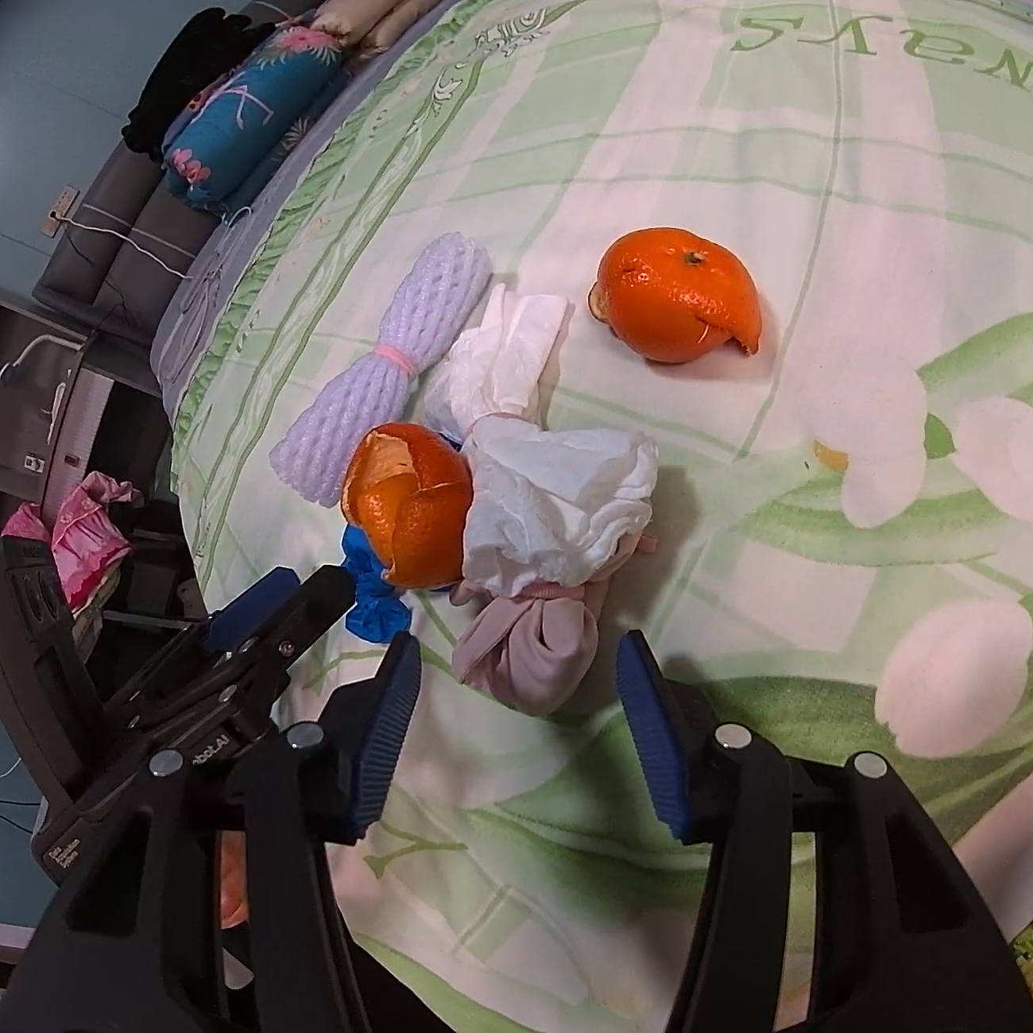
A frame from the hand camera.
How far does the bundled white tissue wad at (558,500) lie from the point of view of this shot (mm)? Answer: 133 mm or so.
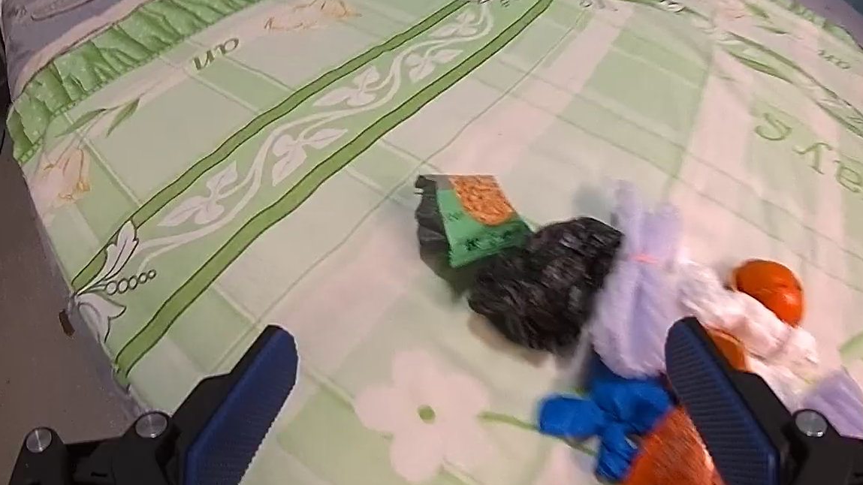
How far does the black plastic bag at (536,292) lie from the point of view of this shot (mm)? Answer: 232 mm or so.
